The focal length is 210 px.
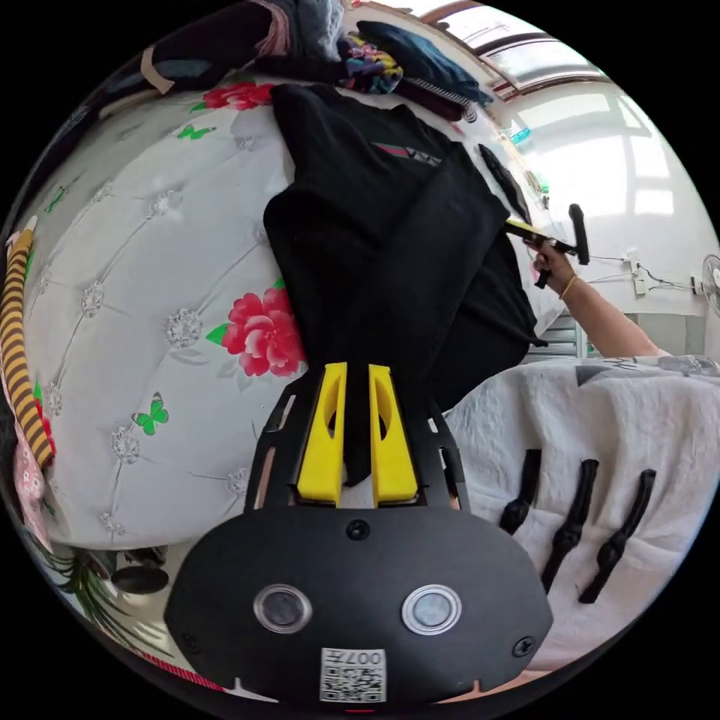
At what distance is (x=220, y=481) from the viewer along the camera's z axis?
0.148 meters

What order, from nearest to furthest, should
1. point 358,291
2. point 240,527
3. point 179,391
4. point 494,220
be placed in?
point 240,527 < point 179,391 < point 358,291 < point 494,220

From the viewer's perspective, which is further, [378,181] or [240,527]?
[378,181]

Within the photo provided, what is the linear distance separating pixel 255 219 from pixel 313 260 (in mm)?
78

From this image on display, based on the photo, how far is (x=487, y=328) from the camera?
313 mm

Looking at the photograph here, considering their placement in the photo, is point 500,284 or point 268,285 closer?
point 268,285

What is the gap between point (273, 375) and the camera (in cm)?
17.6

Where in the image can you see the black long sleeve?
(390, 225)

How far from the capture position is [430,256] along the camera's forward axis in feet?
0.749

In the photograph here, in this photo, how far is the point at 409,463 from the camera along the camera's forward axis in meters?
0.069

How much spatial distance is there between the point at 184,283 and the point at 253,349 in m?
0.089

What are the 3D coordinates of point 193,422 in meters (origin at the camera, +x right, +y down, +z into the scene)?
(-0.144, 0.048, 0.141)

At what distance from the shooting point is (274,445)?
73mm

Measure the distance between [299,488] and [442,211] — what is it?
35.1cm

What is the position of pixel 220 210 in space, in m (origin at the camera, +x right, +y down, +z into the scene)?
(-0.139, -0.152, 0.144)

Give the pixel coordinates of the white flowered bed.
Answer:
[150, 247]

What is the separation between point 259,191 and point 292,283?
11.8cm

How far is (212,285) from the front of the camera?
149 millimetres

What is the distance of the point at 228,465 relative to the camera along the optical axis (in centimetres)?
15.3
